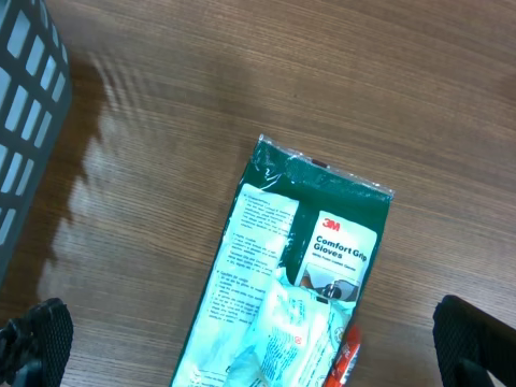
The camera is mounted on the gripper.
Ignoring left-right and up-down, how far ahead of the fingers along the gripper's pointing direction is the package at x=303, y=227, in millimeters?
roughly 186 millimeters
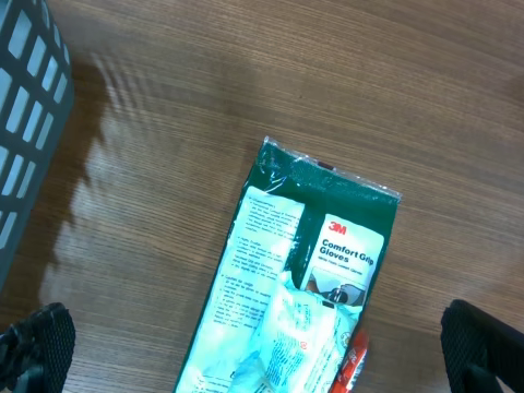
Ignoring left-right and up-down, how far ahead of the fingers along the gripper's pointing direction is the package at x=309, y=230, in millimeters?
roughly 186 millimeters
